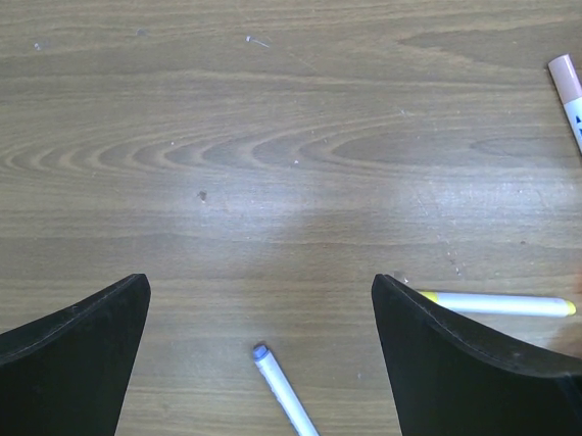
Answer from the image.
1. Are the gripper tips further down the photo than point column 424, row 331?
no
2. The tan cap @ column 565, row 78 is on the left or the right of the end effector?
right
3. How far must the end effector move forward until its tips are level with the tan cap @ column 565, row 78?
about 0.168 meters
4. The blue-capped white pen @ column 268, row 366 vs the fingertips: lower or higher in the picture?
lower
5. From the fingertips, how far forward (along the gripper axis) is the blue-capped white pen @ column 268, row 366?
about 0.027 meters
